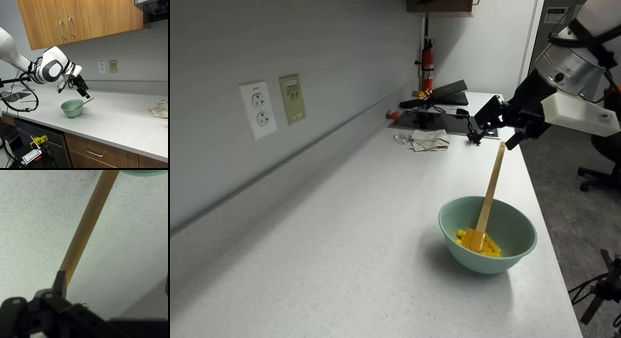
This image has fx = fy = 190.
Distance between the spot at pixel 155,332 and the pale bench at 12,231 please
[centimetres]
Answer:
approx 28.9 cm
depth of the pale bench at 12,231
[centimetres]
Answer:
It's 31.9 cm away.
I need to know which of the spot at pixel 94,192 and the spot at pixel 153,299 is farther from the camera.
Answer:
I think the spot at pixel 153,299.
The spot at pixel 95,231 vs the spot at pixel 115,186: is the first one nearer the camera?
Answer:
No
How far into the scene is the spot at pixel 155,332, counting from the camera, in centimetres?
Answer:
Roughly 8.9 cm from the viewpoint.
